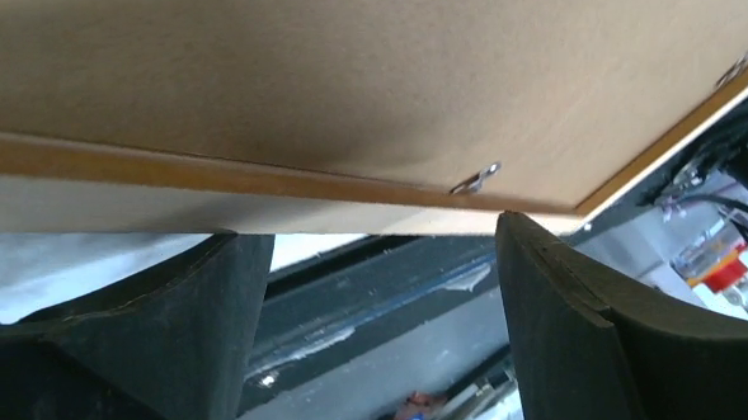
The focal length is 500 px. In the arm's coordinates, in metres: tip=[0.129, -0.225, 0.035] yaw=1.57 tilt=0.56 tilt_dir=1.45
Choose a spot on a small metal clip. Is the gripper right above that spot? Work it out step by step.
Small metal clip: at (473, 184)
Where the gripper would land: (368, 193)
Error right in the picture ≈ 0.050 m
Error up in the picture ≈ -0.044 m
Picture right, in the arm's axes = (cos(yaw), sin(yaw)) = (cos(1.57), sin(1.57)) = (0.001, 1.000)
Picture up, in the arm's axes = (-sin(yaw), cos(yaw)) = (-1.000, 0.001)
Move = error right × picture right + error up × picture up = 0.050 × (0.001, 1.000) + (-0.044) × (-1.000, 0.001) = (0.044, 0.050) m
Goal = tip + move = (0.129, -0.225) + (0.044, 0.050) = (0.173, -0.175) m
Distance to move = √(0.044² + 0.050²) = 0.067 m
Lined up (within 0.02 m)? 0.067 ≥ 0.02, so no
